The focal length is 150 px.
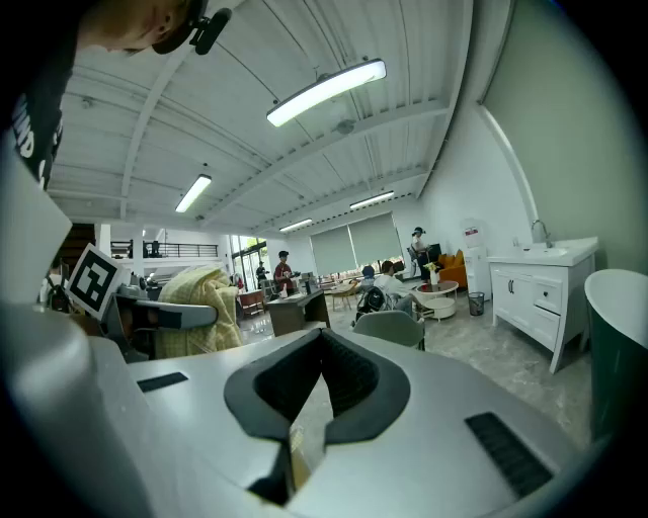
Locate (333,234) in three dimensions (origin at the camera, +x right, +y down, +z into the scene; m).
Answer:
(0.301, -0.749, 5.029)

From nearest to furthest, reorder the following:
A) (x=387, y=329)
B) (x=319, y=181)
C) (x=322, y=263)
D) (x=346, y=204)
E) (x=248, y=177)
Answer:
(x=387, y=329) → (x=248, y=177) → (x=319, y=181) → (x=346, y=204) → (x=322, y=263)

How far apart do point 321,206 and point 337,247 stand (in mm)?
1534

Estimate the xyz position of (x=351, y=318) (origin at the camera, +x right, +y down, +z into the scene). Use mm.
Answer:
(520, 1172, 2780)

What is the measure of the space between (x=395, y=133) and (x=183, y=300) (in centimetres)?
303.6

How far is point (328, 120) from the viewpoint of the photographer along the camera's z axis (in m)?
1.62

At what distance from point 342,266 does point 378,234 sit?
1.55 metres

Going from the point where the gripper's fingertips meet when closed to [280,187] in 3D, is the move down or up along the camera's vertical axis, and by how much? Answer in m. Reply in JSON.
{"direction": "up", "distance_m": 1.544}

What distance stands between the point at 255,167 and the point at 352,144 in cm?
164.9

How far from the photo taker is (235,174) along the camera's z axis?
7.314ft

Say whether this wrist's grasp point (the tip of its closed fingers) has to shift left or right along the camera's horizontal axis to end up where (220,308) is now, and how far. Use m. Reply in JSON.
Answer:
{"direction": "left", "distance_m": 0.138}

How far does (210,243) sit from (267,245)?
235.7cm

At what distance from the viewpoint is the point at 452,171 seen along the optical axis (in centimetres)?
209.5

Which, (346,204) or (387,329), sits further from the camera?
(346,204)

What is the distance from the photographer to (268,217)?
4.41 meters

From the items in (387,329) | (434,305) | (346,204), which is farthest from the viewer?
(346,204)

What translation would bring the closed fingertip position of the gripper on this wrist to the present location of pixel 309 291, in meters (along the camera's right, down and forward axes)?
(-0.202, 0.429, 1.957)

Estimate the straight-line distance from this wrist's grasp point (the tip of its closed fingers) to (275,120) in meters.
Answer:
1.82

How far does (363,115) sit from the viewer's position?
1.59 m

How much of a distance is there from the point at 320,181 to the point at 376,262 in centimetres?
299.3

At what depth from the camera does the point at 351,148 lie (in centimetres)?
225.8

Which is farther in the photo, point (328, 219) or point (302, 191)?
point (328, 219)

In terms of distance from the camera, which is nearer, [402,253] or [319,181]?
[319,181]

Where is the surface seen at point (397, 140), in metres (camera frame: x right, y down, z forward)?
(1.251, -2.007, 2.114)

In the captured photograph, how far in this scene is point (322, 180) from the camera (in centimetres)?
313.2

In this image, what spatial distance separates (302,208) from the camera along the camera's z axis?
4.24 m

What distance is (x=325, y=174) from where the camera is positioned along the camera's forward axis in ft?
9.62
